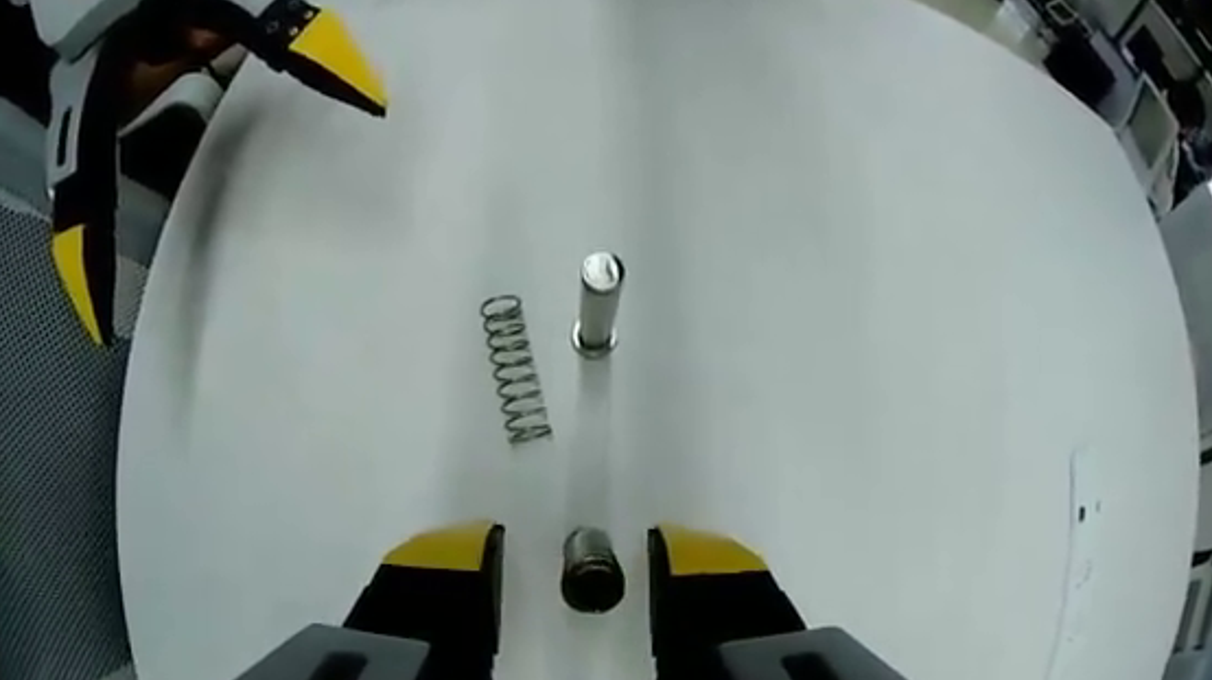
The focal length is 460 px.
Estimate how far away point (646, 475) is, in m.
0.16
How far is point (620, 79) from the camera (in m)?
0.22
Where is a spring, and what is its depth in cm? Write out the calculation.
Location: (502, 318)
Edges: (497, 298), (530, 441)
Span in the image = sqrt((530 - 497)**2 + (441 - 298)**2) = 147 px
Real span ~ 5.7 cm
Depth = focal length * real span / span in the image = 460 * 5.7 / 147 = 17.8 cm
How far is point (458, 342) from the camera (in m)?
0.18
